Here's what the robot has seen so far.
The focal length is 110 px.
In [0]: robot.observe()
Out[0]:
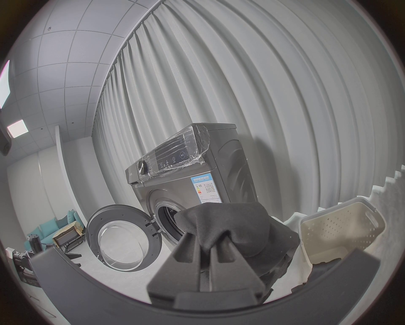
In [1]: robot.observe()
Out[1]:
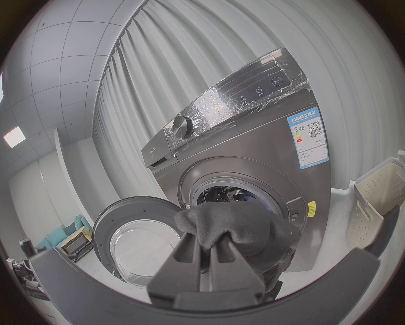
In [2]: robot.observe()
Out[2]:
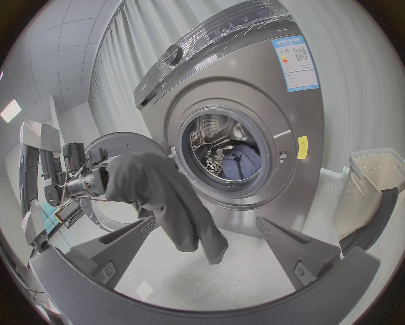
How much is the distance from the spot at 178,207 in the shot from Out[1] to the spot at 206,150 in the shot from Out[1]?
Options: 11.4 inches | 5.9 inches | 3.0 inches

11.4 inches

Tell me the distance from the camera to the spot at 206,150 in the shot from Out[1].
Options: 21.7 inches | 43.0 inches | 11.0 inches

11.0 inches

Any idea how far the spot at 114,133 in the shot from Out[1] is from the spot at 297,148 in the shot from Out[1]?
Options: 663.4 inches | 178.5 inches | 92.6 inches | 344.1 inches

92.6 inches

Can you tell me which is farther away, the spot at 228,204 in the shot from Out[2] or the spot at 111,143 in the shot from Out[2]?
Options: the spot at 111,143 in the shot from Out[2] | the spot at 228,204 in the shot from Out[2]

the spot at 228,204 in the shot from Out[2]

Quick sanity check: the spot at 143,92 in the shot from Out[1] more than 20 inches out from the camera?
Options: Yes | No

Yes

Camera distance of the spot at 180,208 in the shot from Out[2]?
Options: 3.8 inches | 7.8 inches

7.8 inches

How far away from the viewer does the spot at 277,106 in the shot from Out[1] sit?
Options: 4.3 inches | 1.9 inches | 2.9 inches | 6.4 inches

6.4 inches

